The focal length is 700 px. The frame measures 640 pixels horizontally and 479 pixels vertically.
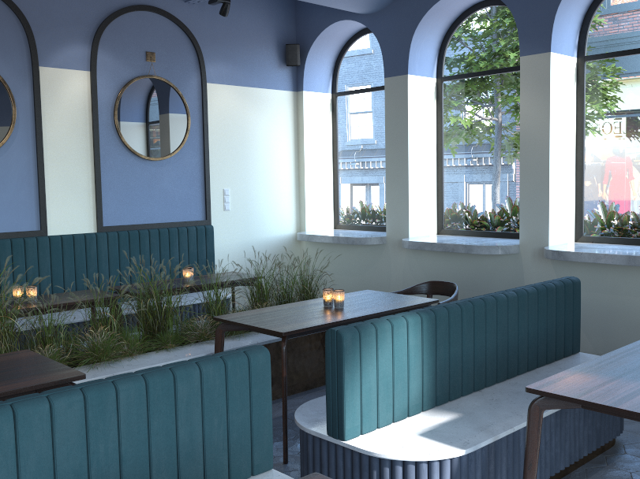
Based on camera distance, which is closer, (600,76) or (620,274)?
(620,274)

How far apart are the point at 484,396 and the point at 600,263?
8.61 feet

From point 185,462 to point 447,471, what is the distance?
113 centimetres

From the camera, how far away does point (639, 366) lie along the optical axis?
311 centimetres

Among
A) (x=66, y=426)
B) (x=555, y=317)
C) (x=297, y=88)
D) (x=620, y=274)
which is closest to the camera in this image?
(x=66, y=426)

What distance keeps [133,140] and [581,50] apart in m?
4.32

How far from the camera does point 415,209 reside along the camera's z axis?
733 centimetres

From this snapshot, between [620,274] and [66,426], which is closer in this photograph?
[66,426]

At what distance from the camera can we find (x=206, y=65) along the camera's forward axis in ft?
24.6

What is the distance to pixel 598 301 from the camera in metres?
5.83

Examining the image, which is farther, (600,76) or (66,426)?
(600,76)

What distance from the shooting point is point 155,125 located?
23.4 feet

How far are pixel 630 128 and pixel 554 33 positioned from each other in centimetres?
106

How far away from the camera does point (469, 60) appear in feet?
23.5

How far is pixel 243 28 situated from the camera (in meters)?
7.82

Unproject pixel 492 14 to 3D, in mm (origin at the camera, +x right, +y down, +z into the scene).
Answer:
(1720, -2242, 6930)

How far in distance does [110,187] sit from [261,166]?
1.88m

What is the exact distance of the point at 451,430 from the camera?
3220 millimetres

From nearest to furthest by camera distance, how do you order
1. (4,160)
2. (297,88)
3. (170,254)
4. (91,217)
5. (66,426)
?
(66,426)
(4,160)
(91,217)
(170,254)
(297,88)

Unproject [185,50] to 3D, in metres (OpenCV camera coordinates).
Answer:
(-1.40, -1.98, 7.33)

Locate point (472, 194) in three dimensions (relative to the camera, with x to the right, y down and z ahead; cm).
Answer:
(159, -47, 726)

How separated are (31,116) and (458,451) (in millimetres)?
5015

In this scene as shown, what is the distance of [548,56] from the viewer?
236 inches
